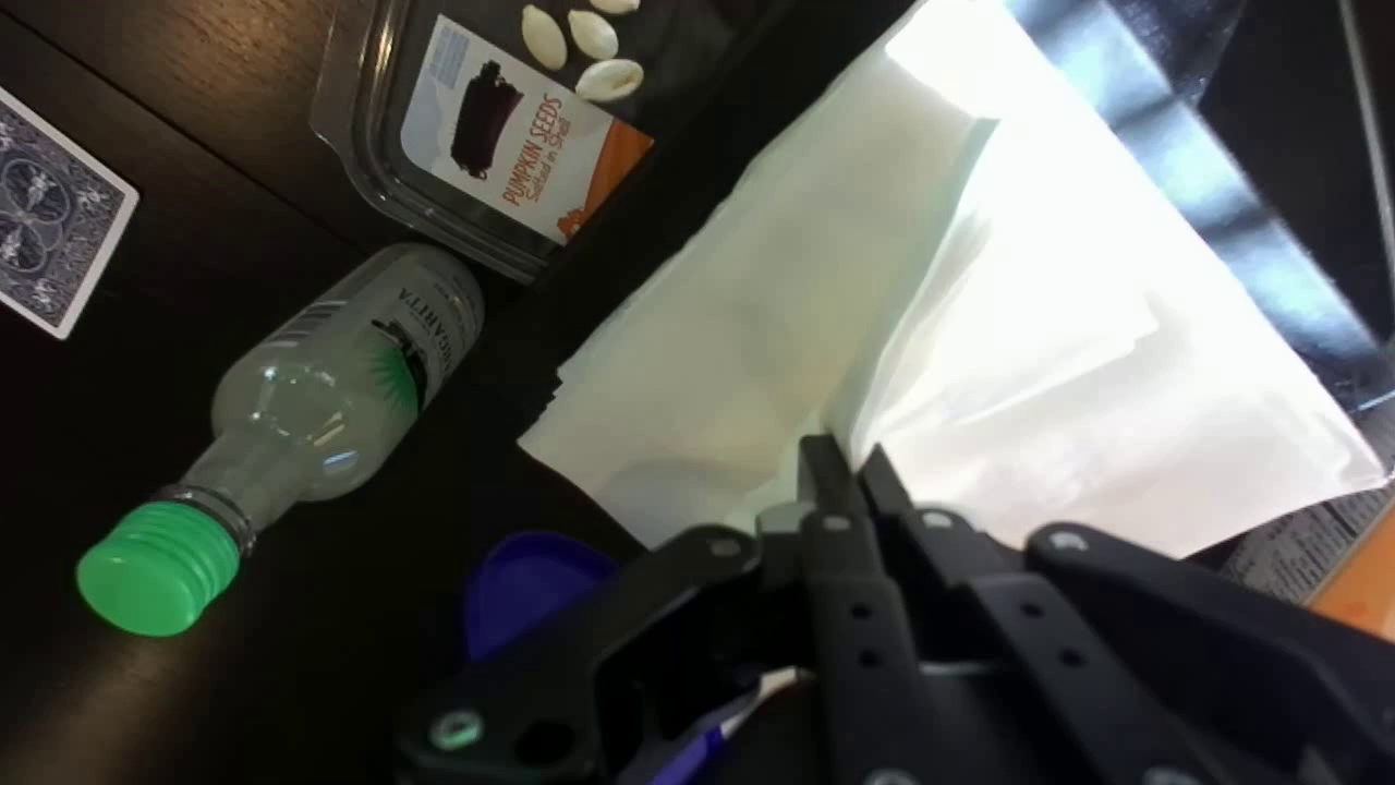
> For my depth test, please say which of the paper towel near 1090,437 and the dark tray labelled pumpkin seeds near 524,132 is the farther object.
The farther one is the dark tray labelled pumpkin seeds.
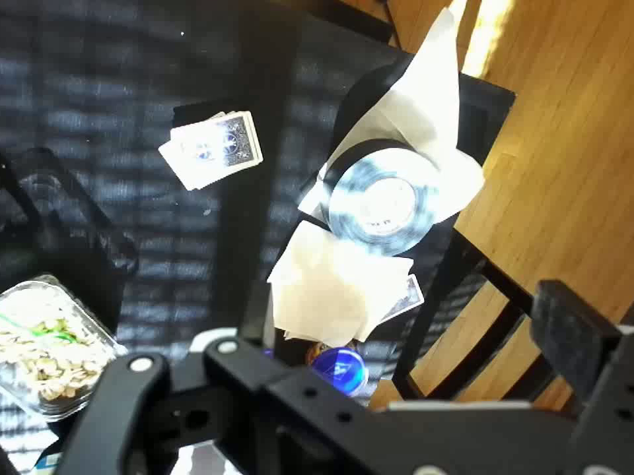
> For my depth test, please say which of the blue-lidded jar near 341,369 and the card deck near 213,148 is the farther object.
The farther one is the blue-lidded jar.
